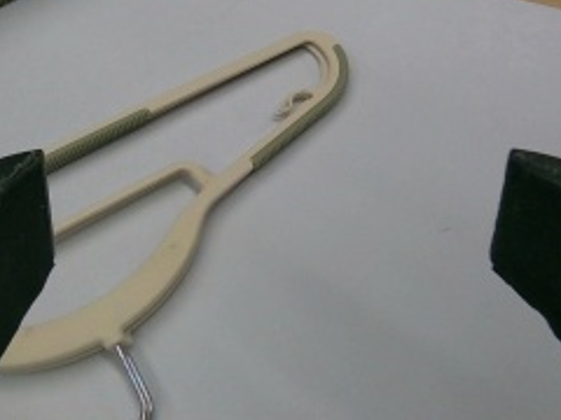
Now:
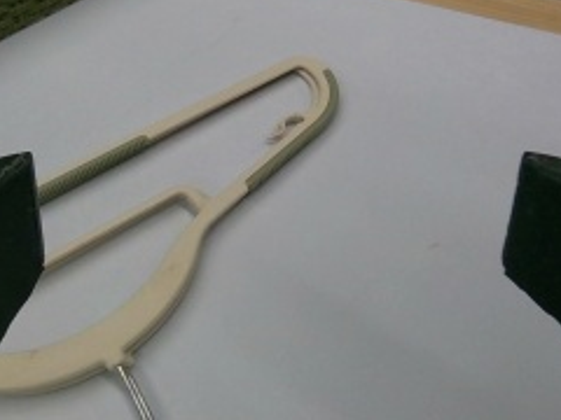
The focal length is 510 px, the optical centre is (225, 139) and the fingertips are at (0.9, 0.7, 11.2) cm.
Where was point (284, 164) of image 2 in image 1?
[290, 141]
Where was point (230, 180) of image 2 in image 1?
[235, 157]
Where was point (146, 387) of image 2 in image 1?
[144, 367]
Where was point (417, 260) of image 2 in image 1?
[423, 244]
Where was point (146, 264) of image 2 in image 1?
[146, 242]
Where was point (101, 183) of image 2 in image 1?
[102, 156]
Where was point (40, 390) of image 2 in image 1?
[38, 368]
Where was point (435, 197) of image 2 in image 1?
[445, 179]
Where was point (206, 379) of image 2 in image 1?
[206, 361]
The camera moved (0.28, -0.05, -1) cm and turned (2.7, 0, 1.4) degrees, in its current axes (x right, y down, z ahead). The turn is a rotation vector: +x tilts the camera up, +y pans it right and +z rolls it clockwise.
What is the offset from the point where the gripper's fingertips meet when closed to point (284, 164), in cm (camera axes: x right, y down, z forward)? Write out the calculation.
Match in image 1: (290, 141)
Lens distortion: small
Without the rotation = (290, 141) rotated by (-2.7, 0, -1.4) degrees = (290, 163)
Parallax in x = 290 - 284 = 6 px, too small to triangulate
Depth ~ 29.8 cm
Right of the camera = (x - centre x) * depth / focal length = (284 - 225) * 29.8 / 510 = 3.4 cm
Down from the camera = (y - centre y) * depth / focal length = (164 - 139) * 29.8 / 510 = 1.5 cm
From the fingertips = (right, down, depth) - fingertips = (3.4, 1.5, 29.8) - (0.9, 0.7, 11.2) = (2.5, 0.8, 18.6) cm
Between the fingers? no
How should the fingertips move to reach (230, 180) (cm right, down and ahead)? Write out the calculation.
Match in image 1: (235, 157)
Lens distortion: small
Without the rotation = (235, 157) rotated by (-2.7, 0, -1.4) degrees = (236, 181)
Parallax in x = 236 - 230 = 6 px, too small to triangulate
Depth ~ 29.4 cm
Right of the camera = (x - centre x) * depth / focal length = (230 - 225) * 29.4 / 510 = 0.3 cm
Down from the camera = (y - centre y) * depth / focal length = (180 - 139) * 29.4 / 510 = 2.4 cm
From the fingertips = (right, down, depth) - fingertips = (0.3, 2.4, 29.4) - (0.9, 0.7, 11.2) = (-0.6, 1.7, 18.2) cm
Between the fingers? no
